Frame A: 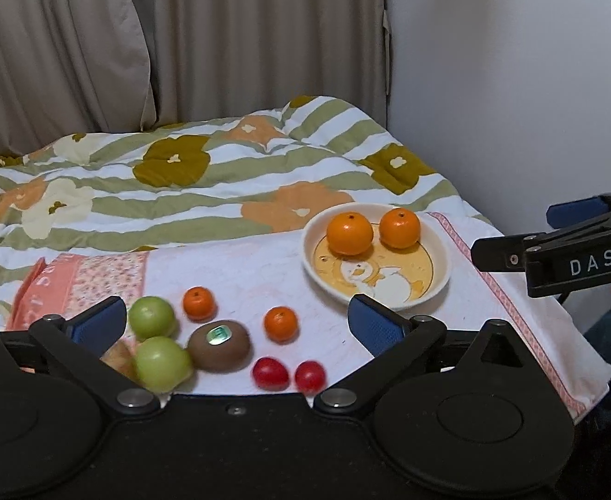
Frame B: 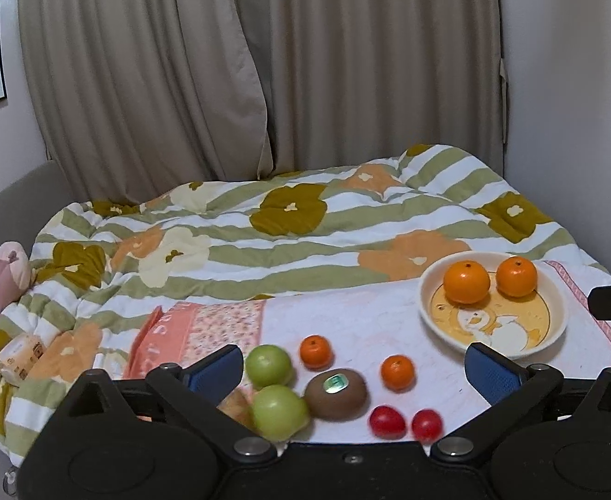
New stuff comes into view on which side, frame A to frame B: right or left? Left.
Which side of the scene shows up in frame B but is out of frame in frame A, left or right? Left.
